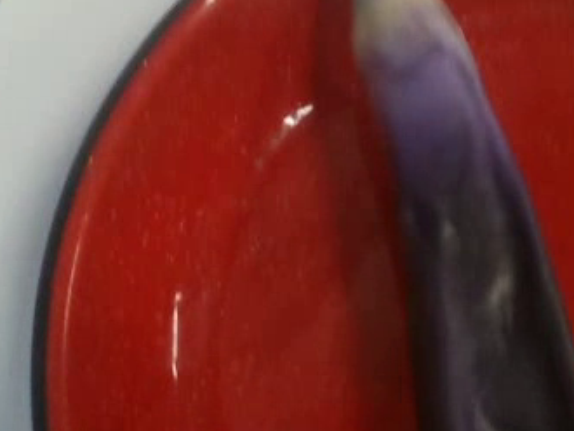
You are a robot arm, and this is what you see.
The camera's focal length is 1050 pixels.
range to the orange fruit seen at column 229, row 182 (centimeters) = not in frame
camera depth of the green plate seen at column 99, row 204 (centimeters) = no green plate in view
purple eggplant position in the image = column 489, row 364
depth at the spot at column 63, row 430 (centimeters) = 21.5
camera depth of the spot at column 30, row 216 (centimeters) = 25.8
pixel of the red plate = column 160, row 327
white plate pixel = can't see any white plate
